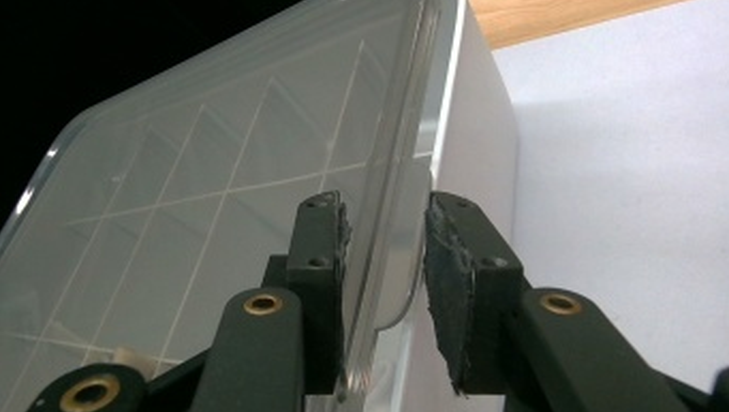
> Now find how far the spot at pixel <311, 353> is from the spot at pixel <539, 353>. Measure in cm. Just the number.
3.5
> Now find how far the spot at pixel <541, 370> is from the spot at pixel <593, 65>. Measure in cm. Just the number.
18.9
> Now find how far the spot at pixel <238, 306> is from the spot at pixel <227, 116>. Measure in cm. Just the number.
21.4
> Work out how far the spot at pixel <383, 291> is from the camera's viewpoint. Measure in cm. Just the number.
9.4
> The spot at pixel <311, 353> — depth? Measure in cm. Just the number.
7.6
